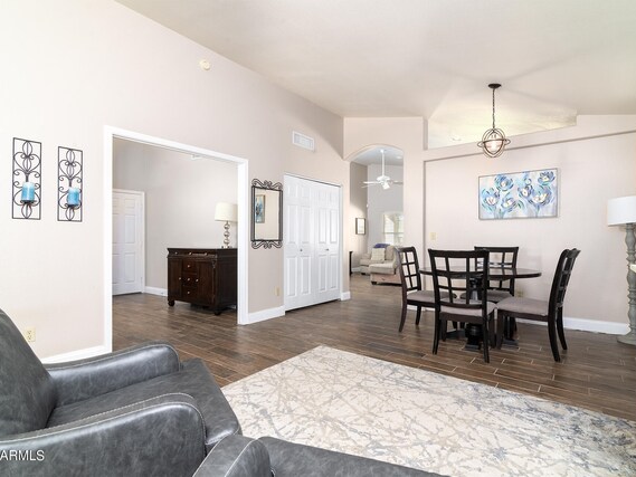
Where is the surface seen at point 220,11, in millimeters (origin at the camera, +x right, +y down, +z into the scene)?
(-875, -2044, 3212)

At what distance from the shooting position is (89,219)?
122 inches

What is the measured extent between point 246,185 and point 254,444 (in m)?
3.93

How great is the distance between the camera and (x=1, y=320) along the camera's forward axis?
4.43 feet

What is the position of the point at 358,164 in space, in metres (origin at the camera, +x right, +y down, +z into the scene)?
(1.28, -2.34, 11.27)

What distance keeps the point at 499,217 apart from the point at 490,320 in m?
1.97

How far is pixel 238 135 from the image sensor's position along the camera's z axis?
4453 millimetres

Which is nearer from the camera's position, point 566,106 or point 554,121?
point 566,106

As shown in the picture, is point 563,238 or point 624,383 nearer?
point 624,383

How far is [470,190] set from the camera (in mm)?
5256

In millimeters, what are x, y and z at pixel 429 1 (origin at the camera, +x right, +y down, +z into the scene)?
(889, -1882, 2813)

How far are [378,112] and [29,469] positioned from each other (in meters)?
5.68

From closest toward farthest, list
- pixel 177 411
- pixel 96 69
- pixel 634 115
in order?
pixel 177 411, pixel 96 69, pixel 634 115

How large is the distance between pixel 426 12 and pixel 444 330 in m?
3.12

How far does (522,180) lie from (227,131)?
394 centimetres

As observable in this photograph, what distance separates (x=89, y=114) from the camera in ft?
10.1

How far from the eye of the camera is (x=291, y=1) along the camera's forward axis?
2.95m

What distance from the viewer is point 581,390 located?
2.56 m

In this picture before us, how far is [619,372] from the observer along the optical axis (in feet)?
9.57

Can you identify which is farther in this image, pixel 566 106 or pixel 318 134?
pixel 318 134

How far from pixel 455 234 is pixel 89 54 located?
16.1 feet

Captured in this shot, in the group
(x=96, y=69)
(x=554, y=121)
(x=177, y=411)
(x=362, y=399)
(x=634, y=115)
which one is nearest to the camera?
(x=177, y=411)

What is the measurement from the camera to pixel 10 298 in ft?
8.77
